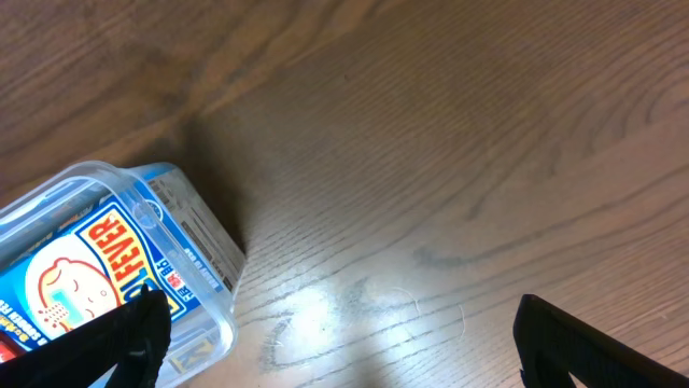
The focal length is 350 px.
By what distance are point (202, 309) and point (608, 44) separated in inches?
14.65

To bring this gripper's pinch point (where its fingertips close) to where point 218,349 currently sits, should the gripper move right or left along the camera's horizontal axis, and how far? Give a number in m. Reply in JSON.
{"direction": "left", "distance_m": 0.071}

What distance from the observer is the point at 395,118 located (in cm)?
27.4

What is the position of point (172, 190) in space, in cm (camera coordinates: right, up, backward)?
(-11.7, 0.2, -24.2)

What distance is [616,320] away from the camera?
0.328 meters

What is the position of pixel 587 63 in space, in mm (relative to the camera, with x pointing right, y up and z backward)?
(193, 102, -272)

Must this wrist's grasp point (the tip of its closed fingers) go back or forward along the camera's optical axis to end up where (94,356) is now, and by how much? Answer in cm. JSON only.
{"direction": "back", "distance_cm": 2.7}

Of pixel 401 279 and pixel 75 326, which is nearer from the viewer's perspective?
pixel 75 326

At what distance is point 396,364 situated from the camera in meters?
0.326

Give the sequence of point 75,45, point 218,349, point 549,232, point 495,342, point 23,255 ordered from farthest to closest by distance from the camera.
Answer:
1. point 495,342
2. point 549,232
3. point 75,45
4. point 23,255
5. point 218,349

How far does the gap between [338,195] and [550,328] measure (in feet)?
0.704

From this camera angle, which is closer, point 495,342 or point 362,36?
point 362,36

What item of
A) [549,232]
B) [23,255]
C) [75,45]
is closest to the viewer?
[23,255]

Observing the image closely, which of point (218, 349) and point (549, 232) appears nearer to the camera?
point (218, 349)

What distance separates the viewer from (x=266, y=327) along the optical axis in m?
0.310

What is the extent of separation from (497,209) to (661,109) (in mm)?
153

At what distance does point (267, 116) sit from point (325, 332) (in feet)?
0.638

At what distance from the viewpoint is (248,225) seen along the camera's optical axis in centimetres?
28.8

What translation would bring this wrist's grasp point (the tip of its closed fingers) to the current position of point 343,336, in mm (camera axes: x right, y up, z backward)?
(3, -96, -222)

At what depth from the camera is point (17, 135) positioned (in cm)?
26.2

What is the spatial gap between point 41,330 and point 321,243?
0.202 metres

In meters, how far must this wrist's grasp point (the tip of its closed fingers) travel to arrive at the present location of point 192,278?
0.140

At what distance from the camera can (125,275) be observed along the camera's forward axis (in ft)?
0.756

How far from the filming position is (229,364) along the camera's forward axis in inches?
12.48

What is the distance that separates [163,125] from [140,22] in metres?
0.074

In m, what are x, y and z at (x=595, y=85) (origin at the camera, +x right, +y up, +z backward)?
(0.203, 0.085, -0.276)

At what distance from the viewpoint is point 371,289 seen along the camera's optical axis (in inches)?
12.09
